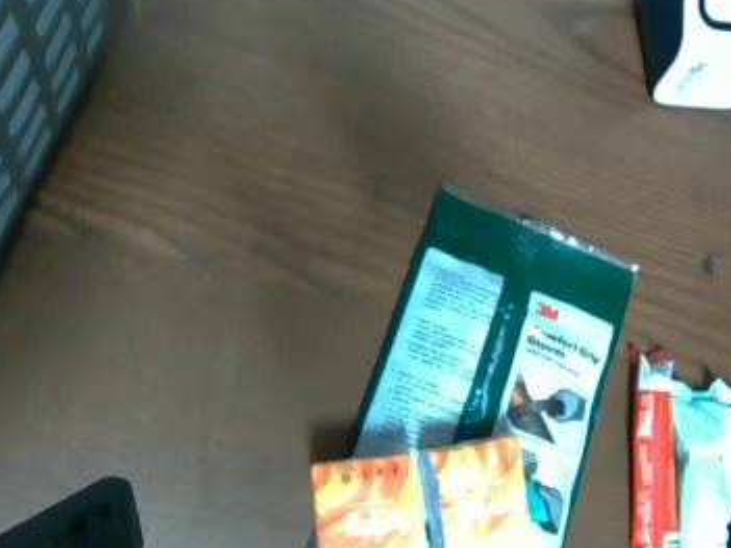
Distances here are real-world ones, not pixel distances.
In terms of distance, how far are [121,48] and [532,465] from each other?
1.145 feet

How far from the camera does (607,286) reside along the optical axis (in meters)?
0.428

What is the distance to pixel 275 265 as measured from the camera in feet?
1.319

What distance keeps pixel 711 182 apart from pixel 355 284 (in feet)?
0.910

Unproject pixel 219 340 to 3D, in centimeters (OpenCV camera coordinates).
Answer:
(-8.0, 3.7, 38.5)

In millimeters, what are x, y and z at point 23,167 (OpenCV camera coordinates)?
(-166, -52, 348)

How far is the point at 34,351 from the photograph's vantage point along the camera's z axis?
368 mm

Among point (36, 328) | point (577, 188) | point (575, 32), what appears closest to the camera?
point (36, 328)

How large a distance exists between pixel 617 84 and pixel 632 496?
0.952 ft

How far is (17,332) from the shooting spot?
36.9 centimetres

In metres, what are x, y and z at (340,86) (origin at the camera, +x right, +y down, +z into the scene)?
(-0.015, -0.121, 0.443)

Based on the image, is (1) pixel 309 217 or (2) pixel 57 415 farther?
(1) pixel 309 217

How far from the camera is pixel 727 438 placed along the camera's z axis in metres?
0.389

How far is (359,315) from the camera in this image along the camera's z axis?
40.2cm

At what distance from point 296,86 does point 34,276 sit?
7.45 inches

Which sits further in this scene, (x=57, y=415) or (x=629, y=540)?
(x=629, y=540)

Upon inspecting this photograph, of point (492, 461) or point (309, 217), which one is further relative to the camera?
point (309, 217)

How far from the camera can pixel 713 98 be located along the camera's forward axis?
47.7 centimetres

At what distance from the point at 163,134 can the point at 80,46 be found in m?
0.067

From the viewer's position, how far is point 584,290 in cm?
42.4

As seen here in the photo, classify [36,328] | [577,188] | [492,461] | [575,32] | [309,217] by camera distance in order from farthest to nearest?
[575,32], [577,188], [309,217], [36,328], [492,461]

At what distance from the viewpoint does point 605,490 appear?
395 millimetres

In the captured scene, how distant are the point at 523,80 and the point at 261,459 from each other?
1.006 feet
